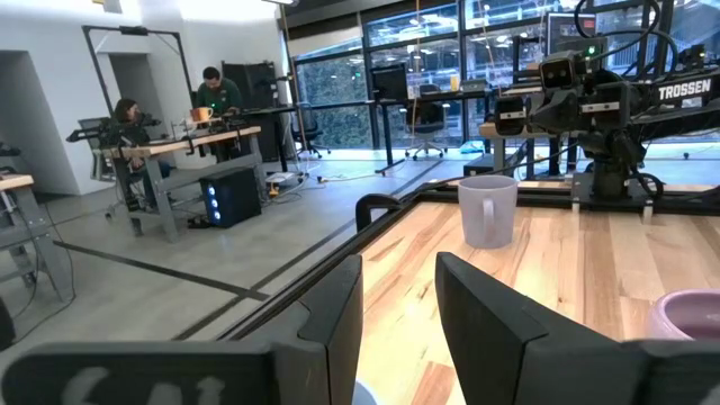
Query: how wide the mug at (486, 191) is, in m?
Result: 0.080
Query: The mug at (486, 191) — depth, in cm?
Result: 54.6
